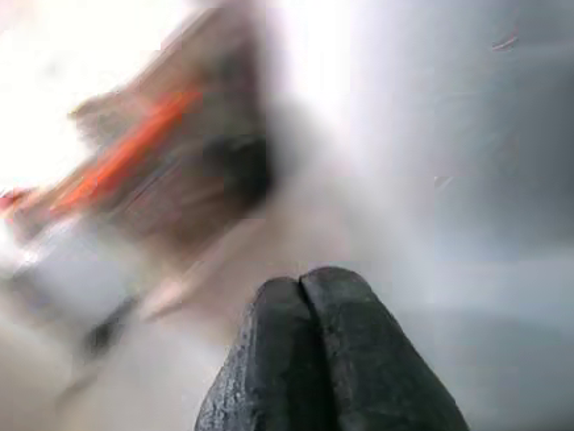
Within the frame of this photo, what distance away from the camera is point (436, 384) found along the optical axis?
0.215 feet

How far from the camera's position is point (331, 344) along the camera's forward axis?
0.069 meters

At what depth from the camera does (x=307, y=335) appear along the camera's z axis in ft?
0.233

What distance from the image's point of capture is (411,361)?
65 millimetres

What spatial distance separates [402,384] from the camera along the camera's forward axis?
61 millimetres
